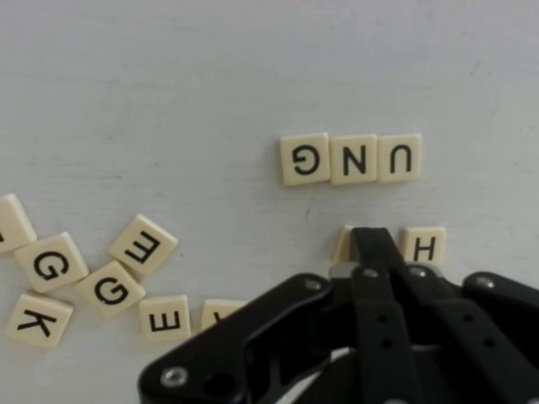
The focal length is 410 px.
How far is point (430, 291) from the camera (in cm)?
11.7
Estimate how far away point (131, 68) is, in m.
0.141
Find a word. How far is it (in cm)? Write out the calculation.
Pixel: (364, 157)
Edges: (281, 160), (420, 157)
Span in pixels = sqrt((420 - 281)^2 + (160 - 157)^2) = 139 px
Actual span ≈ 5.6 cm
Distance from the camera = focal length * actual span / span in pixels = 410 * 5.6 / 139 = 16.5 cm
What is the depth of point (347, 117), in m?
0.161
